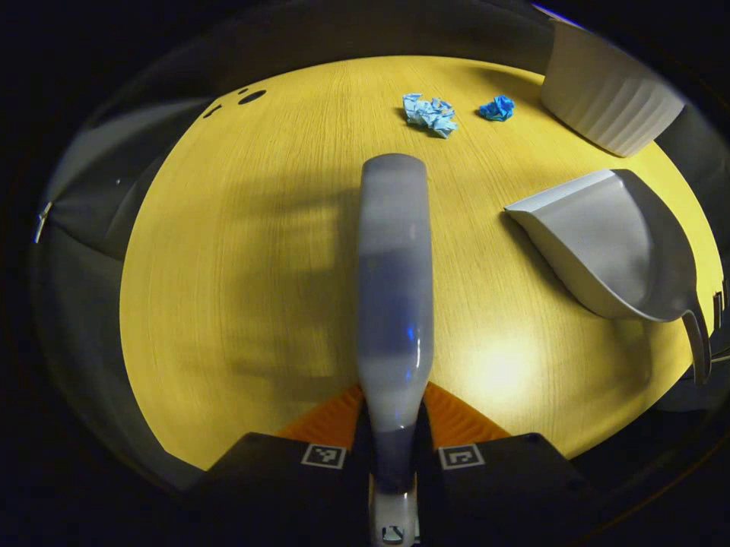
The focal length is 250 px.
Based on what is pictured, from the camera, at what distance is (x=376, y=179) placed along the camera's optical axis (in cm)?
12.9

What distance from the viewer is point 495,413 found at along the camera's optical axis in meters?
0.127

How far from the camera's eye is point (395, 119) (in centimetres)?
20.6

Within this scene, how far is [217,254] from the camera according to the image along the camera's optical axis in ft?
0.610

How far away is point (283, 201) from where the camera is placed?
0.625 ft

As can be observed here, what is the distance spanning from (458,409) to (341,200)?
0.178 meters

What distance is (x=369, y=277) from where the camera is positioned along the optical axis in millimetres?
115

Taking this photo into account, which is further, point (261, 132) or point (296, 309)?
point (261, 132)

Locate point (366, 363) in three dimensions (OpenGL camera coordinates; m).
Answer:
(0.000, -0.047, -0.105)

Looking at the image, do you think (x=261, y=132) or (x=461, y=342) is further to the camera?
(x=261, y=132)

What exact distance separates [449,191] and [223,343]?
0.745 ft

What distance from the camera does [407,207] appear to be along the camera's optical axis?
0.122 meters

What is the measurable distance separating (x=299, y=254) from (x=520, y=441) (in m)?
0.180

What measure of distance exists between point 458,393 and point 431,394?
39 mm

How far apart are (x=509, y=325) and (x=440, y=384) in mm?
67

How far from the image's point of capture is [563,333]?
0.133 meters

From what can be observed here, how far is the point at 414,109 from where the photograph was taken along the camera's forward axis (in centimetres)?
18.8

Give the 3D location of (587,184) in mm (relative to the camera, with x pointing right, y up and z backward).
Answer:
(223, 108, -154)

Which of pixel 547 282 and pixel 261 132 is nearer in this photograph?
pixel 547 282

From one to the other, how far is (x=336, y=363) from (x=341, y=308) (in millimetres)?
42

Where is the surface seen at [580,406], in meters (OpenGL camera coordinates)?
(0.175, -0.127, -0.111)
